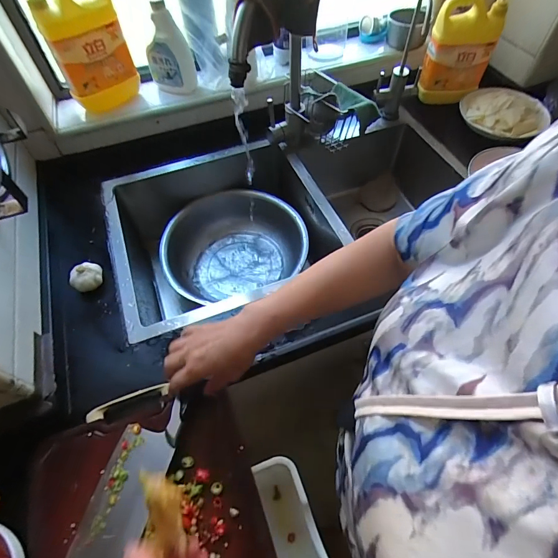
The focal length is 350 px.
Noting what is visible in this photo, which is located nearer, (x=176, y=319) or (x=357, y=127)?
(x=176, y=319)

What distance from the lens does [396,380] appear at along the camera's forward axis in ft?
0.957

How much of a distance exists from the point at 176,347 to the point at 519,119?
89.9 cm

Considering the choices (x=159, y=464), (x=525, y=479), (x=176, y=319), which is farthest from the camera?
(x=176, y=319)

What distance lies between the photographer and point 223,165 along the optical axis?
2.838ft

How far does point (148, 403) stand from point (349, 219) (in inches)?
29.44

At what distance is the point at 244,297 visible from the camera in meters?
0.633

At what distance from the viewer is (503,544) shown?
0.186 metres

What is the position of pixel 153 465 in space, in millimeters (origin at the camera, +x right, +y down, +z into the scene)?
(-156, 231, 438)

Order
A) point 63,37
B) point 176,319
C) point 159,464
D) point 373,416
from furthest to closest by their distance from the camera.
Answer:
point 63,37 > point 176,319 > point 159,464 > point 373,416

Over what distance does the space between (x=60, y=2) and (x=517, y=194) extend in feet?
2.787

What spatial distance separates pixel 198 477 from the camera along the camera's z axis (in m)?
0.436

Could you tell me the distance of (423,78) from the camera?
2.816ft

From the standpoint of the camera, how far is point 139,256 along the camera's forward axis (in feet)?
2.835

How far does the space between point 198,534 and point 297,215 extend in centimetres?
65.9

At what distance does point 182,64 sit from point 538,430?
2.956 ft

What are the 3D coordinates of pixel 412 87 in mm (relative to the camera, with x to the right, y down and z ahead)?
(326, -468, 864)

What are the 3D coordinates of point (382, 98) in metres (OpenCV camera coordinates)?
(0.258, -0.449, 0.880)

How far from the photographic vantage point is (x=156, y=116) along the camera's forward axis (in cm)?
85.0

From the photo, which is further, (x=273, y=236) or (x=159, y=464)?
(x=273, y=236)

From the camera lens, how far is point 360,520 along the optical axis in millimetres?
260

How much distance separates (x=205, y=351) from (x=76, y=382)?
27.5 centimetres

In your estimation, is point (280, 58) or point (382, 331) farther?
point (280, 58)
